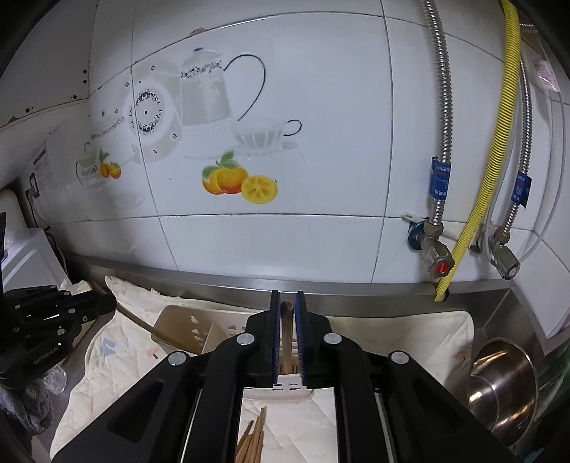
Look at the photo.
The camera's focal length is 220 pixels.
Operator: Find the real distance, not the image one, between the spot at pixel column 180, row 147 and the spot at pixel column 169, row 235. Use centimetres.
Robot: 15.1
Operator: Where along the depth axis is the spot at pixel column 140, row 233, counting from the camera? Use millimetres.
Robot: 337
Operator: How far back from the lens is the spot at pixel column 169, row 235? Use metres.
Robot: 0.327
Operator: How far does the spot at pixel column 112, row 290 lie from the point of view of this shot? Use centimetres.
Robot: 38.2
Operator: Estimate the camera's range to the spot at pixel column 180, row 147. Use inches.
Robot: 9.5
